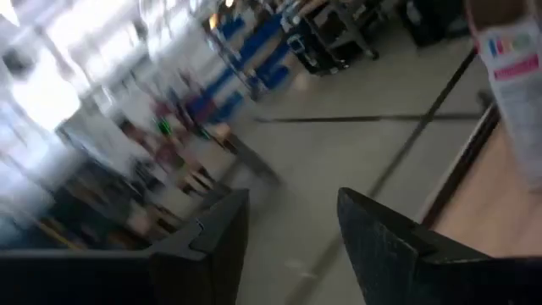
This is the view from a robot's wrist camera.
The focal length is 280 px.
Of the spot at pixel (316, 146) and the cereal box at (517, 93), which lies nearer to the camera?
cereal box at (517, 93)
Tell me how far it is between the cereal box at (517, 93) and the spot at pixel (157, 189). Report lengths in feet. Just the number.
10.6
Work out how far the spot at pixel (295, 195) is from the camera's viewpoint. Report lengths in feet. Just the number.
8.7
